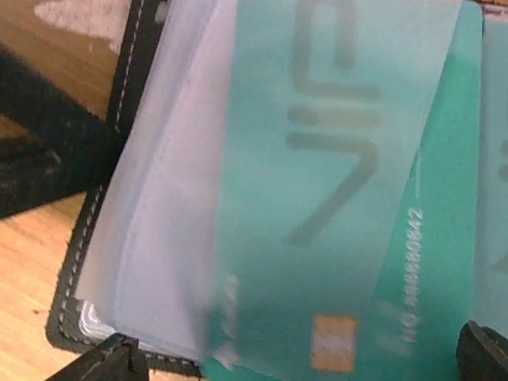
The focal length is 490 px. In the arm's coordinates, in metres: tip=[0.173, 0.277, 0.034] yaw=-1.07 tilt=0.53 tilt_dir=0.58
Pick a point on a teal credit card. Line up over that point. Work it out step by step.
Teal credit card: pixel (344, 295)
Where the gripper would land: (304, 353)
Error right in the picture ≈ 0.008 m
Error up in the picture ≈ 0.011 m
Picture right, in the arm's axes = (cos(yaw), sin(yaw)) = (cos(-1.07), sin(-1.07)) = (0.480, -0.877)
Picture up, in the arm's axes = (-sin(yaw), cos(yaw)) = (0.877, 0.480)
Move = error right * picture right + error up * picture up = 0.008 * (0.480, -0.877) + 0.011 * (0.877, 0.480) = (0.013, -0.002) m
Target = tip + move = (0.173, 0.277) + (0.013, -0.002) = (0.186, 0.275) m
Length of the move = sqrt(0.013^2 + (-0.002)^2) = 0.013 m
Lined up already (within 0.02 m)? 0.013 < 0.02, so yes
